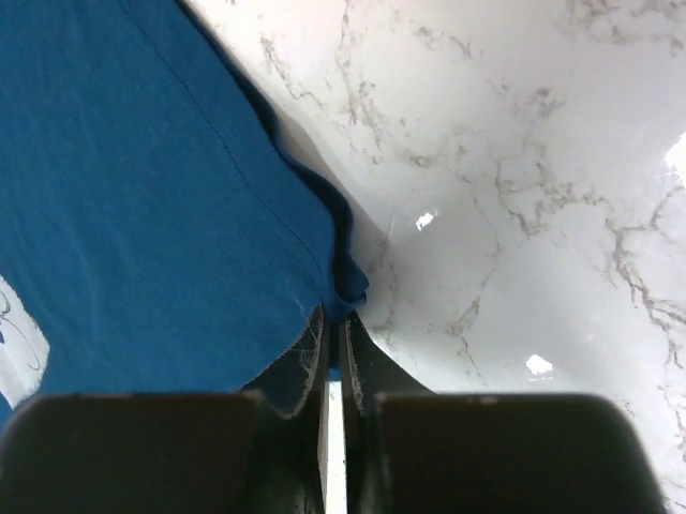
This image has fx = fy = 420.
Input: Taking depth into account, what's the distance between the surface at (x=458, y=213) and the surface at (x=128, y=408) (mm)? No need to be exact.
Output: roughly 102 mm
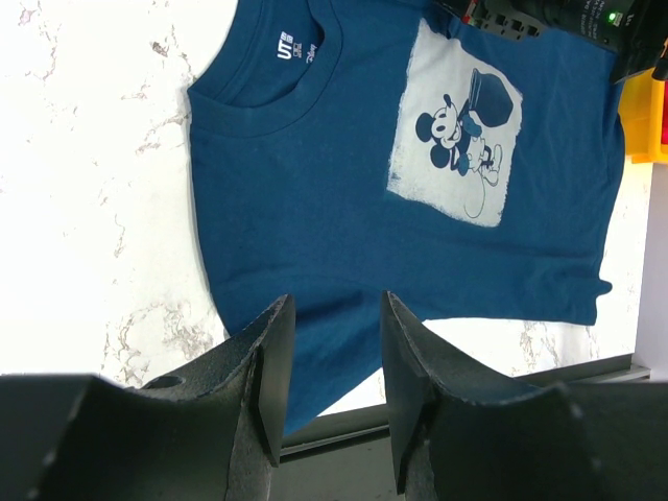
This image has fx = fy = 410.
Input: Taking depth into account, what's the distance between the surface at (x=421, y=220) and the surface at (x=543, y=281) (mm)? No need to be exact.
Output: roughly 237 mm
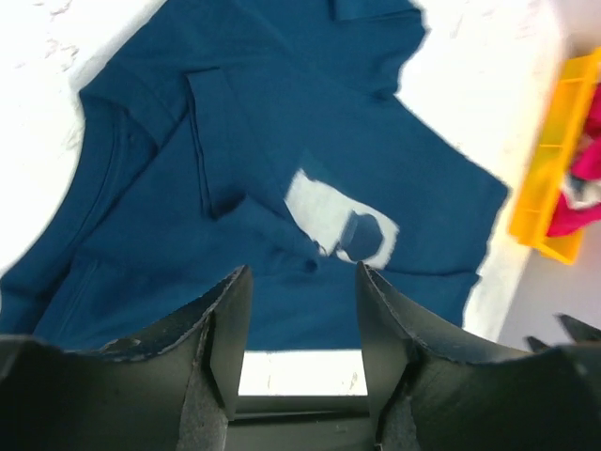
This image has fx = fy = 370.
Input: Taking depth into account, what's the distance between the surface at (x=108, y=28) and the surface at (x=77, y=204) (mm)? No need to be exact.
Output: roughly 116 mm
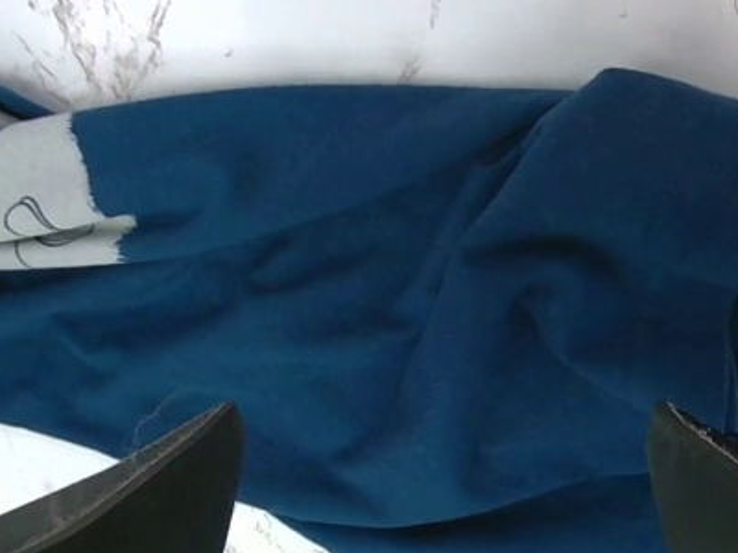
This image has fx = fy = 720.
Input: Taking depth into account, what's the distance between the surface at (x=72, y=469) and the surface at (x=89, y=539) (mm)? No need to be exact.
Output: roughly 240 mm
